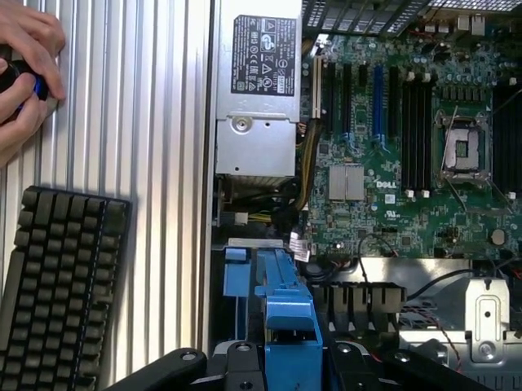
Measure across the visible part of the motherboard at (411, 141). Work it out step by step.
Physical size ≈ 29.0 cm
Edges: (411, 31), (411, 257)
Size in the image = 257 − 31 = 226 px
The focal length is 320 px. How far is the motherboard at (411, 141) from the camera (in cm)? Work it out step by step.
Distance from the camera = focal length × physical size / size in the image = 320 × 29.0 / 226 = 41.1 cm
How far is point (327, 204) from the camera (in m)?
0.398
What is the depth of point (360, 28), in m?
0.396
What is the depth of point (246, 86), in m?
0.250
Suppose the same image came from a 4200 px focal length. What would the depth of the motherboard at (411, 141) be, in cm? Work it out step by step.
Distance from the camera = focal length × physical size / size in the image = 4200 × 29.0 / 226 = 538.9 cm
